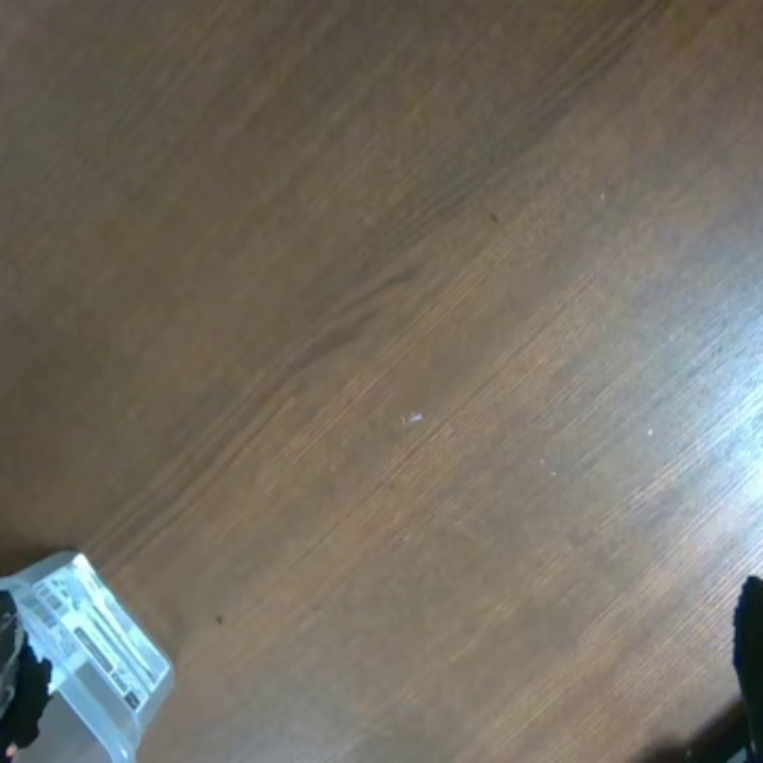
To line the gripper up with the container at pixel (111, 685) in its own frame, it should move 129 millimetres to the left and 228 millimetres down.
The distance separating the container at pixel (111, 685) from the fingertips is 324 millimetres.
